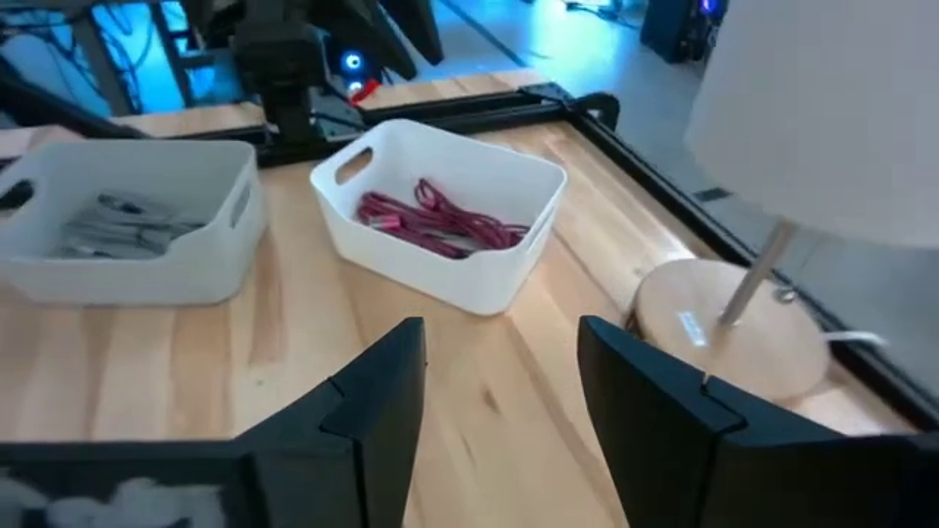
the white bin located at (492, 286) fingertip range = 25.4 cm
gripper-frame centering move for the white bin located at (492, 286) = 0.8 cm right, 9.0 cm down
